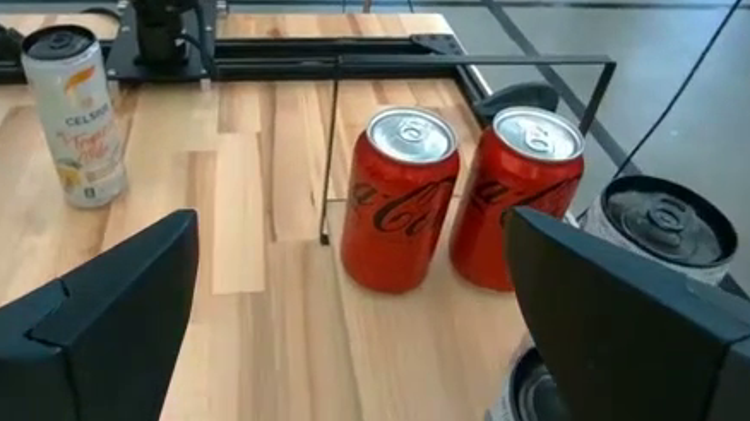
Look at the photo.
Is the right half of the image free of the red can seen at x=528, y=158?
no
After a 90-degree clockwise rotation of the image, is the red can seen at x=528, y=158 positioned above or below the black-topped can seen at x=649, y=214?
above
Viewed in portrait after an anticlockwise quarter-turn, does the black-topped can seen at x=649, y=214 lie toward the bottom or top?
top
